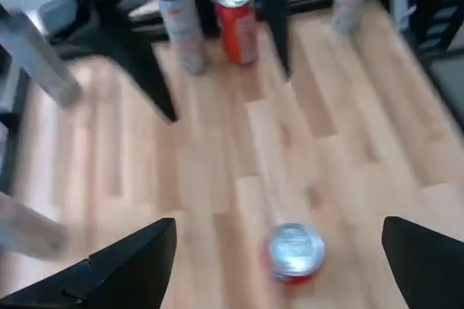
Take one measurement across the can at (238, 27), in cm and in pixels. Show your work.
True span ≈ 5.9 cm
Edges: (221, 30), (256, 25)
Apparent span = √((256 − 221)² + (30 − 25)²) = 35 px
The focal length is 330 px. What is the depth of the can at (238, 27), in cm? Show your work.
Depth = focal length × true span / apparent span = 330 × 5.9 / 35 = 55.6 cm
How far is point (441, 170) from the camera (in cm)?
48.1
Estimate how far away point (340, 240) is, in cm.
44.6
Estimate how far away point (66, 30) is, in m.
0.197
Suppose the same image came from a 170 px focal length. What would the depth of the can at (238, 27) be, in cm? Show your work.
Depth = focal length × true span / apparent span = 170 × 5.9 / 35 = 28.7 cm
